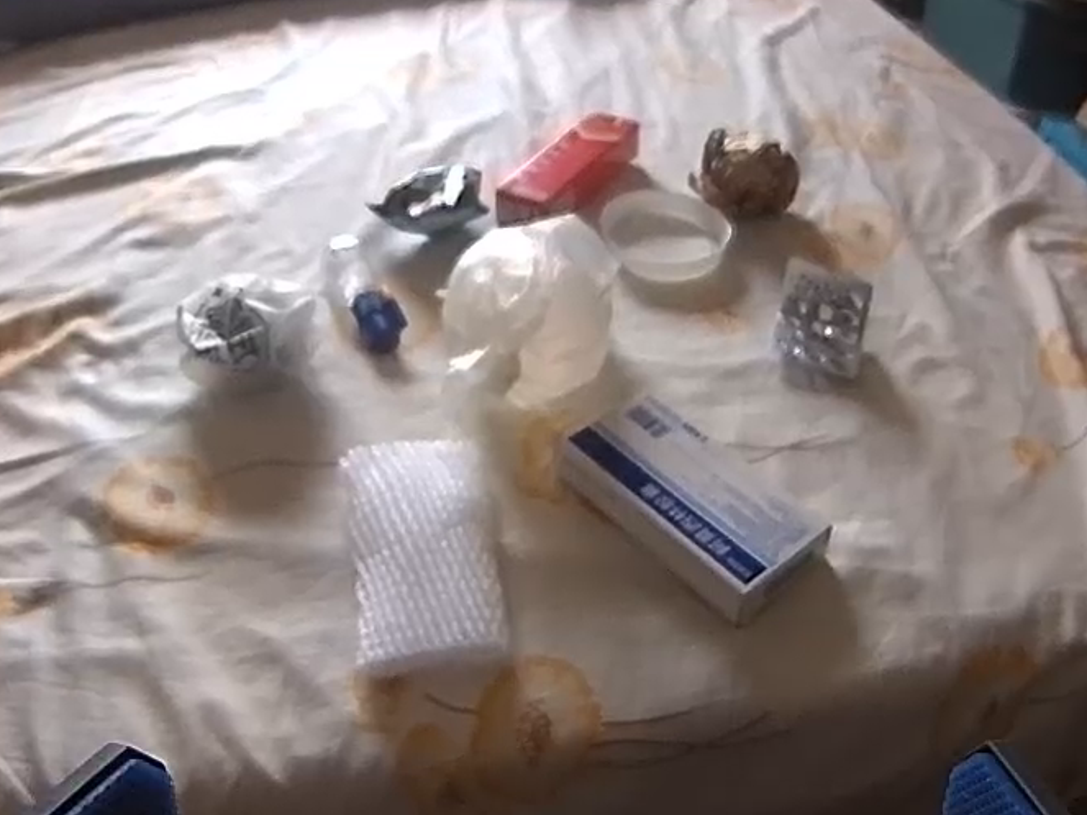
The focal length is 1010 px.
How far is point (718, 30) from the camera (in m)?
0.98
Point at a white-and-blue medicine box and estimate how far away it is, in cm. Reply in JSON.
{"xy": [695, 502], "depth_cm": 49.0}
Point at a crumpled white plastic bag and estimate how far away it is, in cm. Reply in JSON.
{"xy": [532, 310], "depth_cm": 51.4}
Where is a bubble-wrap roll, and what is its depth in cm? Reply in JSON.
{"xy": [425, 560], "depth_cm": 47.1}
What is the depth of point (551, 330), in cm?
52.0
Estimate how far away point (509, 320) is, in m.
0.52
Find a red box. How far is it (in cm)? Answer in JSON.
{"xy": [569, 166], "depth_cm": 70.6}
